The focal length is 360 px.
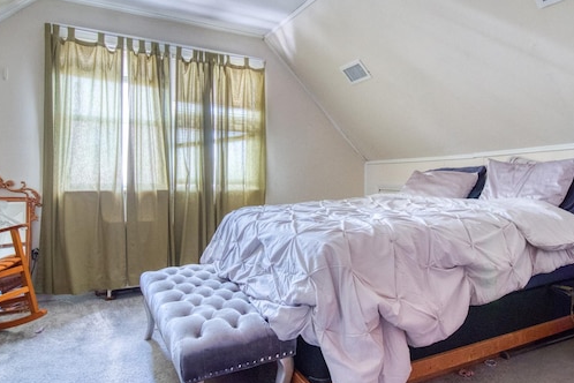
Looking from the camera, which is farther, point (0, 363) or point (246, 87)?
point (246, 87)

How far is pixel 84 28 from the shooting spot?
3.05 meters

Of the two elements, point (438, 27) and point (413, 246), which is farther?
point (438, 27)

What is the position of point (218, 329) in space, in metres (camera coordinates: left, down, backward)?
(0.26, 0.52, -1.37)

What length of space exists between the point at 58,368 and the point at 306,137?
10.2 feet

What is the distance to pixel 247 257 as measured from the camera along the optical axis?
1891 millimetres

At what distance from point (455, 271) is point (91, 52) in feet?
10.4

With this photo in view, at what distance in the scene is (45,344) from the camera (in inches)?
85.2

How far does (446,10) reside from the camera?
2408 mm

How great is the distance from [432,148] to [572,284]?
1.85m

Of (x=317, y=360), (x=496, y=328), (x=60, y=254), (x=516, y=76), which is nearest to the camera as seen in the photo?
(x=317, y=360)

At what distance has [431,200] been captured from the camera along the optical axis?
8.31ft

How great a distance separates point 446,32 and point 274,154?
6.74 ft

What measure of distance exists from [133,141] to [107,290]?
4.20 feet

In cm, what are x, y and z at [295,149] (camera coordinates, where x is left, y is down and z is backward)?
(-10, -48, -413)

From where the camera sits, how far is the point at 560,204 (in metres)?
2.30

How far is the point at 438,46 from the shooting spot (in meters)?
2.68

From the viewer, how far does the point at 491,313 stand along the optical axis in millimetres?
1766

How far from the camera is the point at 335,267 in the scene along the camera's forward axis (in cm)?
135

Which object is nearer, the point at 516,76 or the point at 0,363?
the point at 0,363

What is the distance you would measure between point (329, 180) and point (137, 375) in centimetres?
303

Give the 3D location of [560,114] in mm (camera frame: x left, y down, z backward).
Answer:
(-1970, -551, -2526)

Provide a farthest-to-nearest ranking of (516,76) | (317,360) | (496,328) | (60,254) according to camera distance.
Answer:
(60,254) → (516,76) → (496,328) → (317,360)
